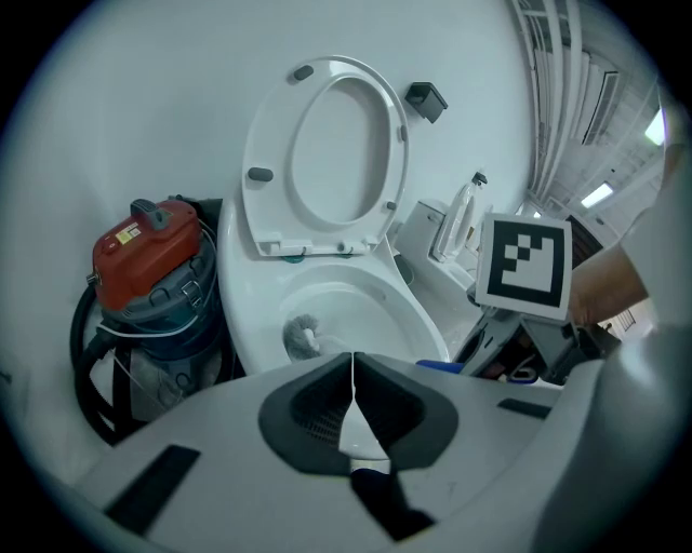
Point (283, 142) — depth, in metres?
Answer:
roughly 0.203m
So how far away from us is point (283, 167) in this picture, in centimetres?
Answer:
roughly 22.6cm
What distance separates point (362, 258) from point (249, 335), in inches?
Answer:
roughly 13.3in
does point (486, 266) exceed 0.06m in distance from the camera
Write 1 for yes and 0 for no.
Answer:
1
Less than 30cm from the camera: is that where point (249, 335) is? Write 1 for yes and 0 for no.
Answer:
1
